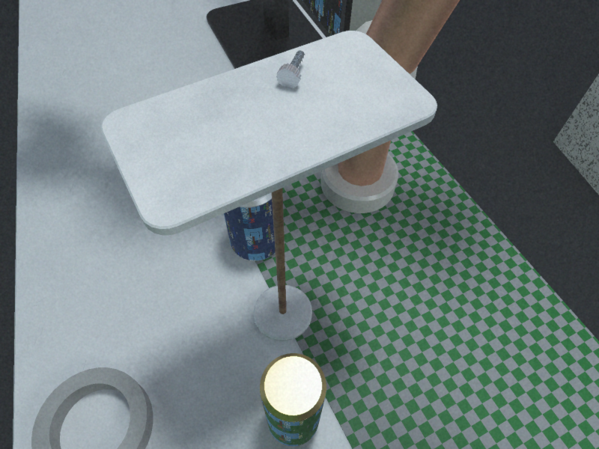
Find the distance between the can at (293, 397) and the bolt at (290, 72).
A. 42 centimetres
B. 14 centimetres
C. 24 centimetres
C
I'm wondering how far the point at (516, 2) is from the point at (378, 150).
A. 446 centimetres
B. 237 centimetres
B
Check whether the distance from the camera to the point at (287, 438) exceeds 70 centimetres.
A. No
B. Yes
A
